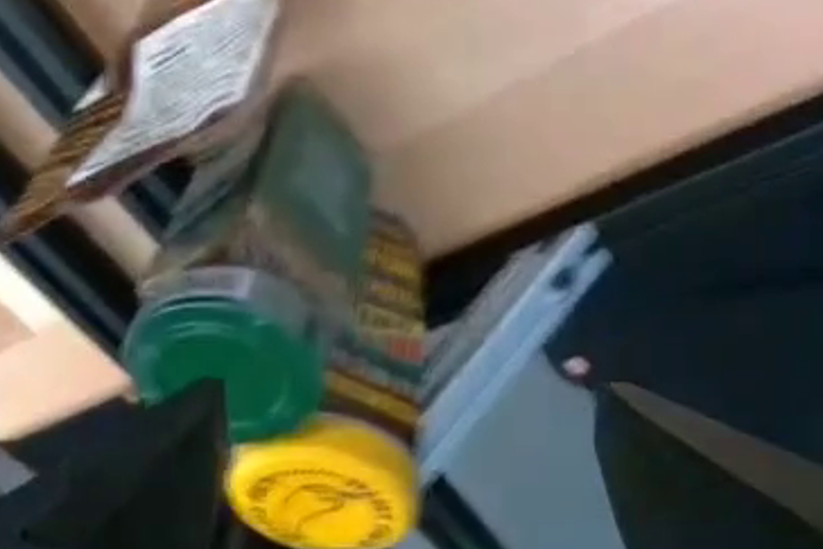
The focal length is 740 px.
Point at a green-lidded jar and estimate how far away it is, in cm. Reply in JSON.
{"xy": [247, 288], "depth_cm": 15.9}
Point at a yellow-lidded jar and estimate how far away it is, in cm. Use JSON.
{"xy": [317, 482], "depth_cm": 17.8}
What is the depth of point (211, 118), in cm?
14.3
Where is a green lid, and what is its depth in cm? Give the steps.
Position in the image: (202, 337)
Opposite edges: (133, 321), (314, 409)
Size in the image = √((314 − 133)² + (409 − 321)²) = 201 px
Real size ≈ 4.5 cm
Depth = focal length × real size ÷ size in the image = 740 × 4.5 ÷ 201 = 16.6 cm
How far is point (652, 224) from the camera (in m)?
0.25
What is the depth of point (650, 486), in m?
0.09
